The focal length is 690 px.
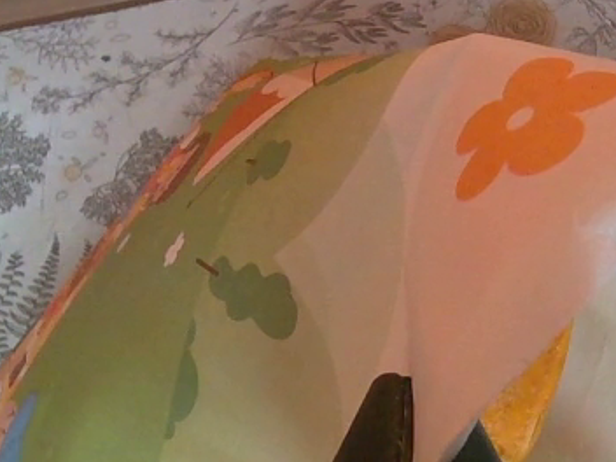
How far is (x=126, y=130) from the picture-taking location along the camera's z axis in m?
0.391

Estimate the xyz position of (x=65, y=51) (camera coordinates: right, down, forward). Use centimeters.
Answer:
(-14.0, -10.5, 41.1)

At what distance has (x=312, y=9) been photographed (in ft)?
1.278

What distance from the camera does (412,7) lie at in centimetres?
37.9

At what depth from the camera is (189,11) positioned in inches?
15.88

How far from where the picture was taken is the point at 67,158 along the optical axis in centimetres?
39.3

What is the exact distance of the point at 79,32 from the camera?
41.2 cm

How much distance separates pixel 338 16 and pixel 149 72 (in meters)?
0.112

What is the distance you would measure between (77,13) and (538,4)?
275mm

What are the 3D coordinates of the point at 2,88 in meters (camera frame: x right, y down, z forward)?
(-0.174, -0.083, 0.412)

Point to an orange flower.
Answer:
[536, 123]

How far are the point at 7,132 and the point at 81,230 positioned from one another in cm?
7.7

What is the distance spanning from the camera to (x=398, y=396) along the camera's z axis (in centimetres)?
8.4

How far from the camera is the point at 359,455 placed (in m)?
0.071

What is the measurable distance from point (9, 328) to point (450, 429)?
344 mm
